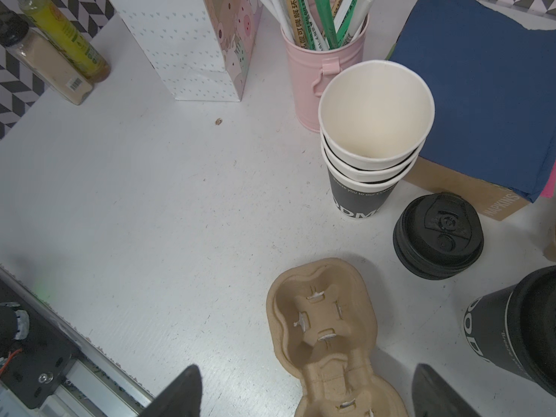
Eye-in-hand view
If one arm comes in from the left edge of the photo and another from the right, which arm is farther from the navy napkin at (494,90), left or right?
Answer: left
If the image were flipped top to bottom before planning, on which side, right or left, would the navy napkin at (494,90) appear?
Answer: right
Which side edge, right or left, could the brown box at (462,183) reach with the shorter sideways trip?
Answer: right
